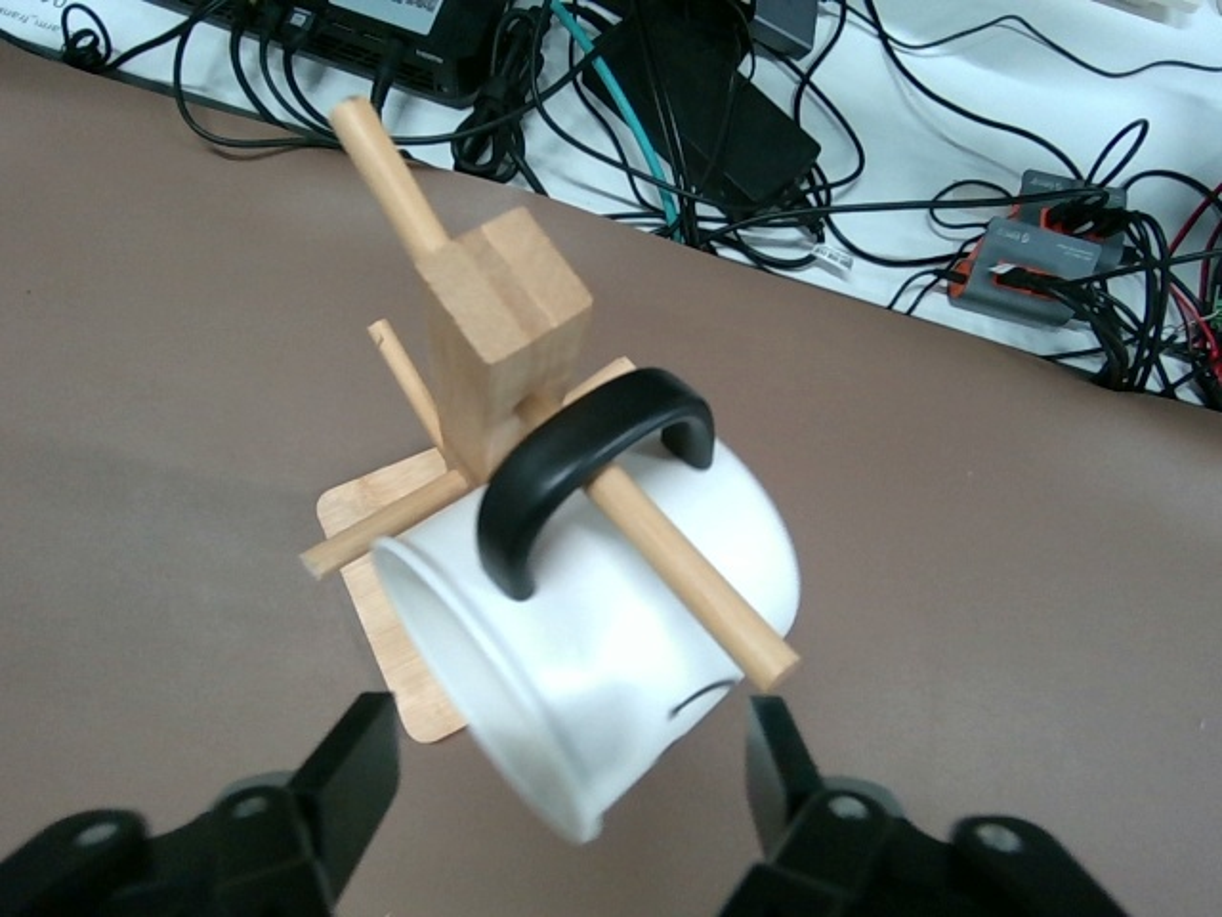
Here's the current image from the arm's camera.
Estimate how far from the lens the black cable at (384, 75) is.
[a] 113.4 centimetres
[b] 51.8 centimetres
b
